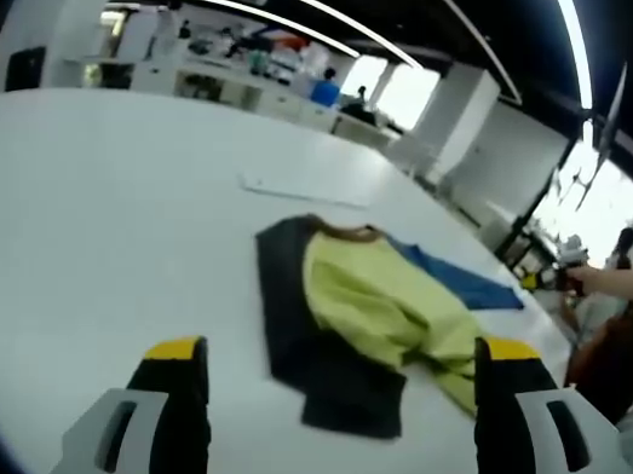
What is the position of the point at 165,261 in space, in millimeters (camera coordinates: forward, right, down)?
(228, -155, 25)

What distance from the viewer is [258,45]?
4.542 metres

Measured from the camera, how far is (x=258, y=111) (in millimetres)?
2029

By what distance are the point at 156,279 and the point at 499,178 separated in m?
4.721

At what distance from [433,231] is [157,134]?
2.310 ft

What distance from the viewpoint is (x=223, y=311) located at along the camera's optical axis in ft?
0.706

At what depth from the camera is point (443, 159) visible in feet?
11.886

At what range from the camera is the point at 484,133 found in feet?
11.973

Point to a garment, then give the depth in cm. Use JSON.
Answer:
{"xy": [366, 299], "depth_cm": 25.1}

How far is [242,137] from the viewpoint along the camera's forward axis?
639mm

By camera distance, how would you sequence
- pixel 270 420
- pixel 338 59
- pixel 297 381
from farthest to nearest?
1. pixel 338 59
2. pixel 297 381
3. pixel 270 420

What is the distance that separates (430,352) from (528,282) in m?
0.417

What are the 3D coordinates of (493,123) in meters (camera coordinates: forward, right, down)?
(3.503, 3.155, -2.062)

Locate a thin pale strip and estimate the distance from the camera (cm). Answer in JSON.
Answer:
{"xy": [299, 194], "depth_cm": 47.4}

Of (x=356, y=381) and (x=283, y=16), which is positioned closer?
(x=356, y=381)

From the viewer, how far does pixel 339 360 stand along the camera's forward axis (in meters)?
0.203

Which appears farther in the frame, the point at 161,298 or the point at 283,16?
the point at 283,16

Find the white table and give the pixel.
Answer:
[99,214]

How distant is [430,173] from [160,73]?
3.649 m

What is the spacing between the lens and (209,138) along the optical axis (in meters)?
0.549
